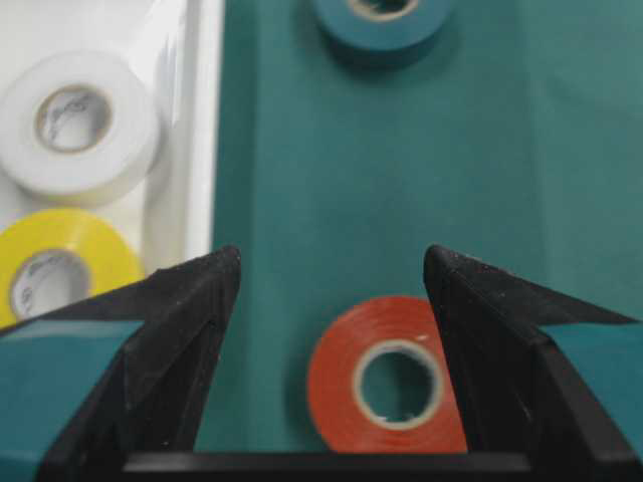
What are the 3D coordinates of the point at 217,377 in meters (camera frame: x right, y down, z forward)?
(-0.042, 0.063, 0.285)

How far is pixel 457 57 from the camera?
1.097 ft

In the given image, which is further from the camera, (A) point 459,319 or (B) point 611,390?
(A) point 459,319

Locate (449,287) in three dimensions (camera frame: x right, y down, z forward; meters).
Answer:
(0.032, 0.012, 0.147)

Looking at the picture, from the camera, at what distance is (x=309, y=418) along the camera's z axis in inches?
10.92

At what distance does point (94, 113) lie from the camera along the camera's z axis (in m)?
0.327

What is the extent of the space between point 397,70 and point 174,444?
0.255m

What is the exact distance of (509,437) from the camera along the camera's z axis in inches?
4.71

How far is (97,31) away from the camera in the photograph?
34.7 cm

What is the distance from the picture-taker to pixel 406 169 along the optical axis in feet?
1.034

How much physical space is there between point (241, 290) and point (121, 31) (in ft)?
0.530

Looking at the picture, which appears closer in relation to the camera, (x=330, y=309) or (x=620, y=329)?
(x=620, y=329)

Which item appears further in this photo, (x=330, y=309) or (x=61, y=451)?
(x=330, y=309)

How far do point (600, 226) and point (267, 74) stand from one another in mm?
182

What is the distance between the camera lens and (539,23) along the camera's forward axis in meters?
0.339

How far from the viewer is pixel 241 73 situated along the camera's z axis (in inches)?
13.26

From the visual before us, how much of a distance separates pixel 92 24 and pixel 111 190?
0.106 m

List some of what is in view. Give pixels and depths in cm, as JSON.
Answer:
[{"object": "red roll", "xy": [337, 372], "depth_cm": 26.5}]
